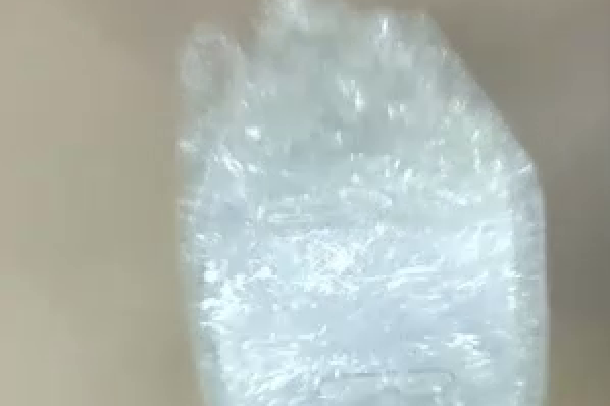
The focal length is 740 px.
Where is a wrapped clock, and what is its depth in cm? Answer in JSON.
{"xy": [364, 339], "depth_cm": 10.8}
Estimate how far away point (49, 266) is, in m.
0.29
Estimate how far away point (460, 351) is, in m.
0.11
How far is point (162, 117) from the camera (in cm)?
26.7
